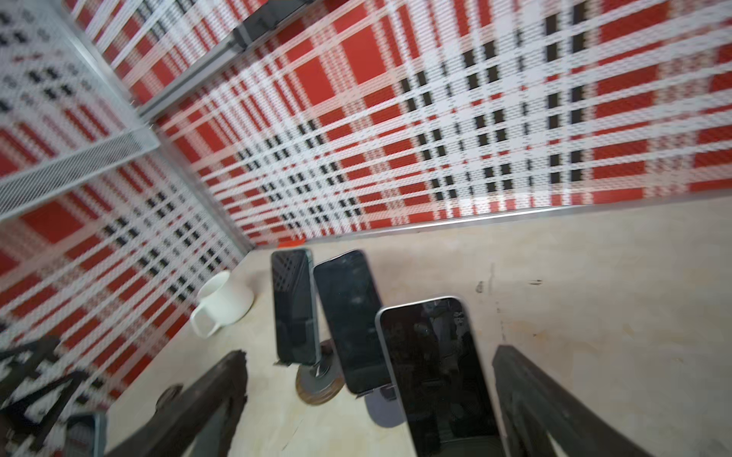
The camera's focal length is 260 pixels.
Along the camera's viewing axis, the point at (297,54) is forty-nine centimetres out.
Measured from the camera, the point at (66,381) is thirty-nine centimetres away.
Between the point at (419,428) and the point at (529,45), the more distant from the lens is the point at (529,45).
Between the point at (351,90) and the point at (103,170), the one that lies farther from the camera is the point at (103,170).
The Euclidean distance from the point at (419,428) to the point at (66,381) measures fifty-three centimetres.
The depth of the point at (186,375) is fifty-three centimetres.
Going straight from the point at (103,170) to the point at (351,90) covers sixty-one centimetres.
